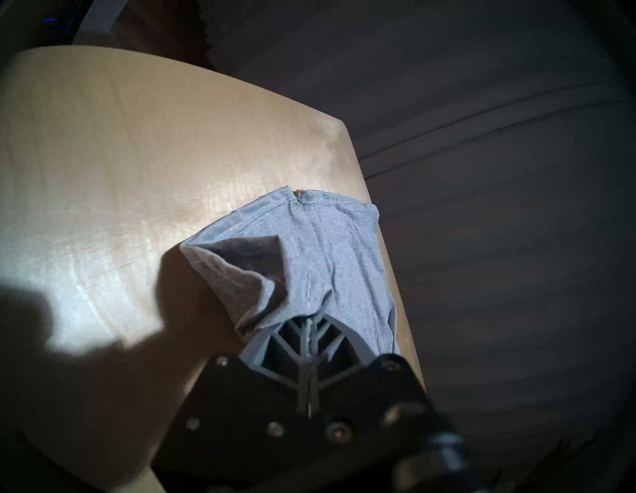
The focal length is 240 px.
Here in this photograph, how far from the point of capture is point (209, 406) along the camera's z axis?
0.198ft

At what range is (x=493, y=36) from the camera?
637mm

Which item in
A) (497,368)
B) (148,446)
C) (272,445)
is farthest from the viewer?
(497,368)

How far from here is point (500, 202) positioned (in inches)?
31.98

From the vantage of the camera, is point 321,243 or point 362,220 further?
point 362,220

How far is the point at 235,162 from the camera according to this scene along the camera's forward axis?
21.3 centimetres

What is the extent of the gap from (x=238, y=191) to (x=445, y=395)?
1377mm

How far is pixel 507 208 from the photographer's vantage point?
80.5 cm

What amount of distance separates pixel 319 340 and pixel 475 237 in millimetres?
1007

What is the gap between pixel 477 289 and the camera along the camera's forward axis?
0.923 metres

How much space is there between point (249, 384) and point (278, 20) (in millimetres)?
1406

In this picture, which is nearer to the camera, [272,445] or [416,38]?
[272,445]

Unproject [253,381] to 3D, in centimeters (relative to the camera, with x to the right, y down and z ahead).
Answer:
(-1.8, 4.2, 7.1)

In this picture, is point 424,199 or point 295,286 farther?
point 424,199

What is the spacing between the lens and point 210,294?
6.49 inches

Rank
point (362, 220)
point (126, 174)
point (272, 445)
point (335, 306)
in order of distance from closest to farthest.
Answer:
point (272, 445) → point (126, 174) → point (335, 306) → point (362, 220)

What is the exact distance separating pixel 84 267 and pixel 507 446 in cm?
182.2

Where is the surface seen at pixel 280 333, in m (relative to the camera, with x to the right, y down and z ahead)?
(-0.014, 0.040, 0.107)

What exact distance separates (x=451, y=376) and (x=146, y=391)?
1305 millimetres

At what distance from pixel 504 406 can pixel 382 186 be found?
1199mm

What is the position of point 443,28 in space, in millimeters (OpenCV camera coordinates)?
(473, -785, 708)

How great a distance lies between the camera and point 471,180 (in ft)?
2.755

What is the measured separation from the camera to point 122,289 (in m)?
0.120
